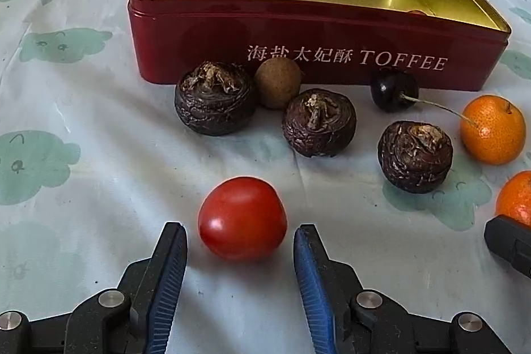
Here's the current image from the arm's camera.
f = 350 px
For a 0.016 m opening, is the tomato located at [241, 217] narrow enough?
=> No
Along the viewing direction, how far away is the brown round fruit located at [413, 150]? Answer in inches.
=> 5.5
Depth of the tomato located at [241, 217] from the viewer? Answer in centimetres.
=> 11.3
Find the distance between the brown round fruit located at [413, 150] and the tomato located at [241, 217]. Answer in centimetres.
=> 8.4
